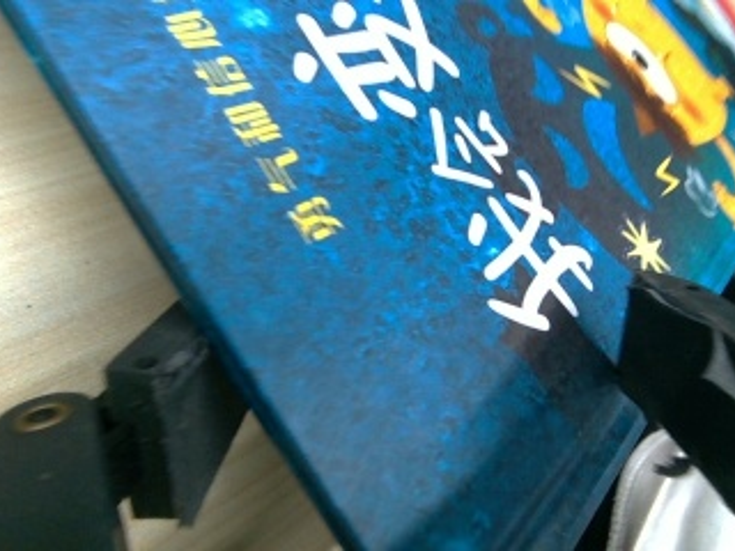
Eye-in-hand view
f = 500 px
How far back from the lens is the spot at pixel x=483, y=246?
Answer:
9.8 centimetres.
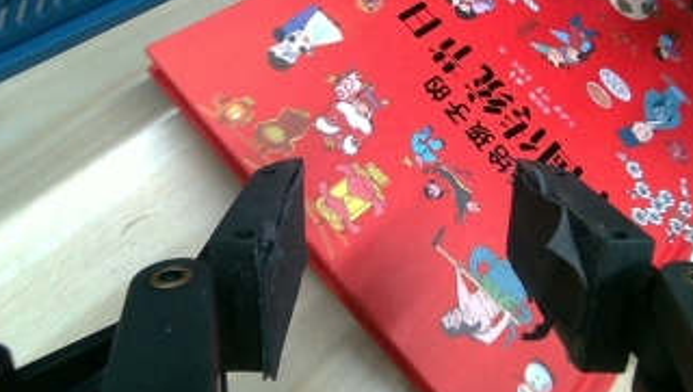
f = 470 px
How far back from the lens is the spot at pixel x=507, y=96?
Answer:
17.4 centimetres.
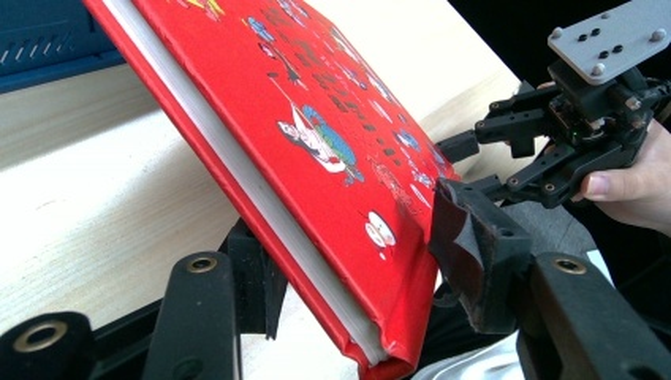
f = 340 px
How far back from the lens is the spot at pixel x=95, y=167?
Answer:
18.6 centimetres.
